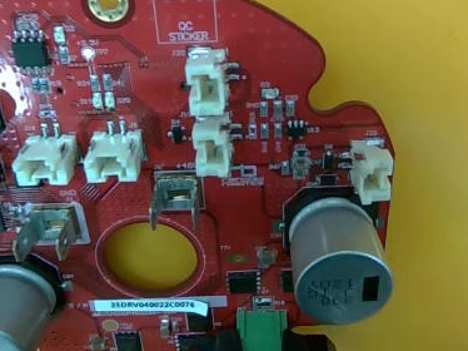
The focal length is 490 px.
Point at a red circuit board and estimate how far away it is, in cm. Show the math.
Location: (145, 59)
Edge pixels: (4, 177), (349, 177)
Apparent size = 349 - 4 = 345 px
True size: about 5.9 cm
Depth = focal length * true size / apparent size = 490 * 5.9 / 345 = 8.4 cm
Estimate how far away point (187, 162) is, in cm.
8.3
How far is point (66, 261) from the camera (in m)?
0.09
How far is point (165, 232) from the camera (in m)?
0.10
